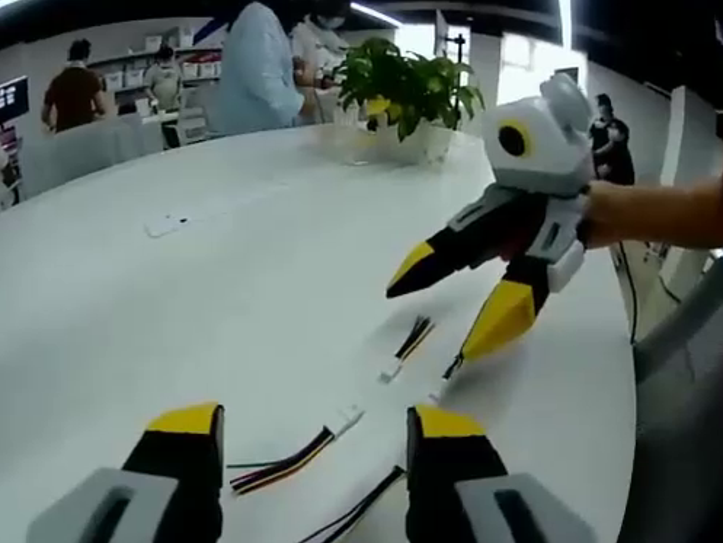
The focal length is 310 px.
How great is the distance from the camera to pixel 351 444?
0.533ft

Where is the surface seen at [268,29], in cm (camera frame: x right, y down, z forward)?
(-33.4, -96.0, 89.7)

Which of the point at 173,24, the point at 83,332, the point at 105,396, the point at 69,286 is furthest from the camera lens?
the point at 173,24

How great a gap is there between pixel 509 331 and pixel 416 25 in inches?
238.29

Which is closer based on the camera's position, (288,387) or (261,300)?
(288,387)

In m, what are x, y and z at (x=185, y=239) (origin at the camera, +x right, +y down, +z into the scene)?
(-0.215, -0.039, 0.332)

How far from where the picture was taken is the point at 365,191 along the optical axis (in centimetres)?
52.8

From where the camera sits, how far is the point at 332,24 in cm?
124.1

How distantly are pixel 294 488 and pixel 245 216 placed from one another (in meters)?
0.36

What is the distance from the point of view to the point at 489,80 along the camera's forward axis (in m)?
4.05

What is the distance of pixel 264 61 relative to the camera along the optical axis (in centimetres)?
92.1

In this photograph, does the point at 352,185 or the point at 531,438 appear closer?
the point at 531,438

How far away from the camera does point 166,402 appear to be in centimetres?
15.9

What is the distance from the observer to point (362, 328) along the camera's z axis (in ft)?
0.82

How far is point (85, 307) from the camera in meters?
0.20

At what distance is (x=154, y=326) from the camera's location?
210 mm

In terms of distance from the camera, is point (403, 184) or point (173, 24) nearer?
point (403, 184)

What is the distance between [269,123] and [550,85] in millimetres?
1127

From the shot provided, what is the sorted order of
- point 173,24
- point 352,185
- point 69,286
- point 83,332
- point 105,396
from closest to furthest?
point 105,396 → point 83,332 → point 69,286 → point 352,185 → point 173,24

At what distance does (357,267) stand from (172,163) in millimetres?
614

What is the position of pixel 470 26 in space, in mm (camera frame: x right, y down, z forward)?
(2030, -4053, 3725)

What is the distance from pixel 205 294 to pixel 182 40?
5266 mm

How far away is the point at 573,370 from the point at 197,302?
352 mm
